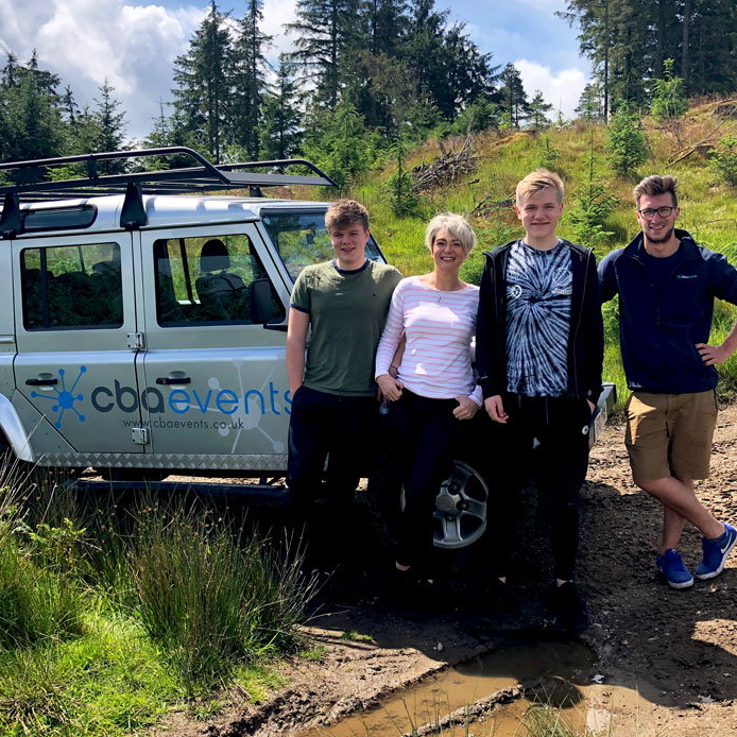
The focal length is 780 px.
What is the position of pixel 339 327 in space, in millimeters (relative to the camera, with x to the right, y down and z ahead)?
(-154, -216, 4096)

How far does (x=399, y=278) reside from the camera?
425cm

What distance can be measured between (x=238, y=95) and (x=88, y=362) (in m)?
39.9

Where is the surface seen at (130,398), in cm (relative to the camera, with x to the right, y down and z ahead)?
(-147, 19, 482)

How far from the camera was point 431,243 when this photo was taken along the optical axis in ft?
12.7

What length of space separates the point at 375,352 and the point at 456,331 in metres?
0.48

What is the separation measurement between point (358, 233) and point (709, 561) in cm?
263

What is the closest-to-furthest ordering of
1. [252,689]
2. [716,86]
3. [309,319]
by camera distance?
[252,689], [309,319], [716,86]

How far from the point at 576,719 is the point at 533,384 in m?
1.46

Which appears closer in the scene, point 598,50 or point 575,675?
point 575,675

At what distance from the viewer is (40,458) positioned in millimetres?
5058

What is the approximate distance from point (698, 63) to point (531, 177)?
41.9 m

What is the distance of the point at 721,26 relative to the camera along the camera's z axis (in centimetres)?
3892

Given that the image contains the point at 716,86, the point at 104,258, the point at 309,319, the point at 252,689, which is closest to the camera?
the point at 252,689

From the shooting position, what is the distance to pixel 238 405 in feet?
15.1

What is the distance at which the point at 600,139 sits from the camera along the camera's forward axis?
69.0ft

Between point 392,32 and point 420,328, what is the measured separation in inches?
1818

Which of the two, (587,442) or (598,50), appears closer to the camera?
(587,442)

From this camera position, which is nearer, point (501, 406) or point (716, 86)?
point (501, 406)

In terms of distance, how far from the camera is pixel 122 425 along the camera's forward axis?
4866 mm

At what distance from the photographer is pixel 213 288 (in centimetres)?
472

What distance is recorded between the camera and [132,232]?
4.83 metres

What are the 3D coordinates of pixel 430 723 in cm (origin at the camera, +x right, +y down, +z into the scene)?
(26, 146, 318)
